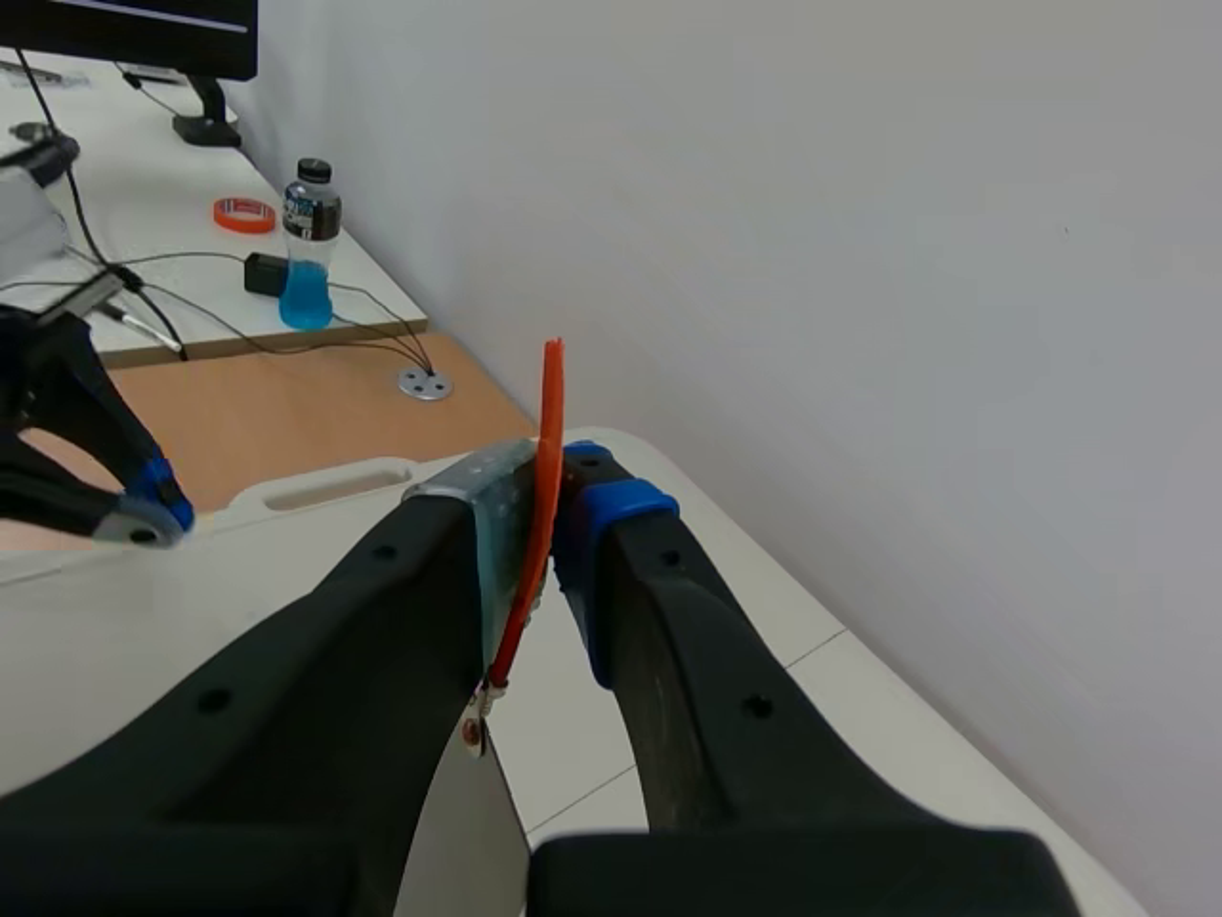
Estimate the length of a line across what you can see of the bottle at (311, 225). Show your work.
Real size ~ 22.5 cm
Edge pixels: (307, 329), (314, 159)
Apparent size = sqrt((314 - 307)**2 + (329 - 159)**2) = 170 px
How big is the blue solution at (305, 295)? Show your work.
Real size ~ 9.2 cm
Edge pixels: (305, 260), (305, 329)
Apparent size = 329 - 260 = 69 px
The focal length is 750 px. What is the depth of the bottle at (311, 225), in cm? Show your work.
Distance = focal length * real size / apparent size = 750 * 22.5 / 170 = 99.3 cm
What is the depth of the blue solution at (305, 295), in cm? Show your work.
Distance = focal length * real size / apparent size = 750 * 9.2 / 69 = 100.0 cm
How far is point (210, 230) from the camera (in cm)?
113.9
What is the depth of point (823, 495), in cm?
72.1
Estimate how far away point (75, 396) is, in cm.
27.9
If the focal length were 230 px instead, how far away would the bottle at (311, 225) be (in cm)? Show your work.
Distance = focal length * real size / apparent size = 230 * 22.5 / 170 = 30.4 cm
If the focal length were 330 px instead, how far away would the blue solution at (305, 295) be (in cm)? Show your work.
Distance = focal length * real size / apparent size = 330 * 9.2 / 69 = 44.0 cm
